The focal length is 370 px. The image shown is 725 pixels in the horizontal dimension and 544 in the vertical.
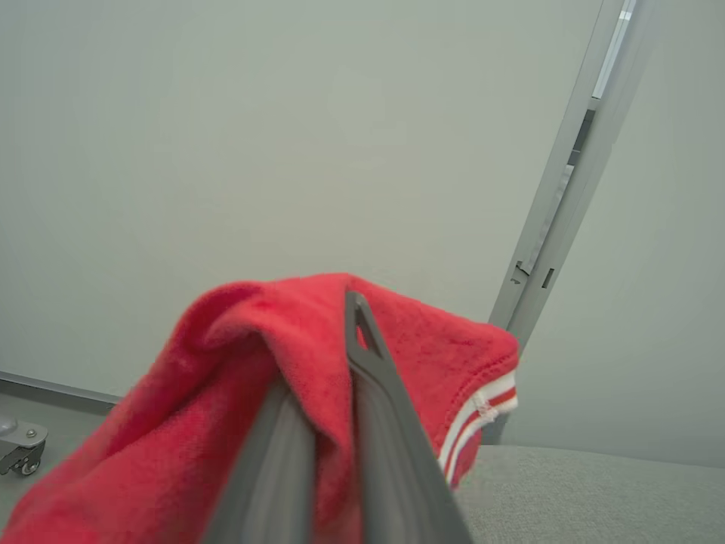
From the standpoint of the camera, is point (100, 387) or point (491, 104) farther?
point (100, 387)

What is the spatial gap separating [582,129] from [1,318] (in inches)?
40.98

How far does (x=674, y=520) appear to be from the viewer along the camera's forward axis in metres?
0.360

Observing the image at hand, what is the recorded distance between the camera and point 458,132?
0.550 meters

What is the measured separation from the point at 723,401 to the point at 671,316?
238 millimetres

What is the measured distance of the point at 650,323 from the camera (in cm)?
67.1

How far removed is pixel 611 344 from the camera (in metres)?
0.682

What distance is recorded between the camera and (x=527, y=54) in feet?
1.669

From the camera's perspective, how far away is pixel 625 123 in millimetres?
556

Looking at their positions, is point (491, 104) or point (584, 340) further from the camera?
point (584, 340)

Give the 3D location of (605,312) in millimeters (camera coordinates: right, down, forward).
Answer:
(406, 68, 661)

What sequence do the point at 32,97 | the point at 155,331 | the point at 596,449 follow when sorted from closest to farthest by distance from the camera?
the point at 32,97 < the point at 155,331 < the point at 596,449

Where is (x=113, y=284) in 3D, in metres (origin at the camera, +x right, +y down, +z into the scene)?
(-0.436, 0.023, 0.605)

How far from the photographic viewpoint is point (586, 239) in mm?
618

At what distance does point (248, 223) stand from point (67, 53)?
34.9cm

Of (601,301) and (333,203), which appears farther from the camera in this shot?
(601,301)

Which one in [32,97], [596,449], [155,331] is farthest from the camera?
[596,449]

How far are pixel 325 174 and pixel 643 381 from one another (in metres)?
0.678

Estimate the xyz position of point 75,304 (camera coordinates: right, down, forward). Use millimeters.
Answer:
(-518, 60, 615)

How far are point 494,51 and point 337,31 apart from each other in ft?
0.684

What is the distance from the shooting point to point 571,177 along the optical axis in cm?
59.2

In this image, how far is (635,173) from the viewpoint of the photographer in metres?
0.583

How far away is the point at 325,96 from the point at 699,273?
663 millimetres
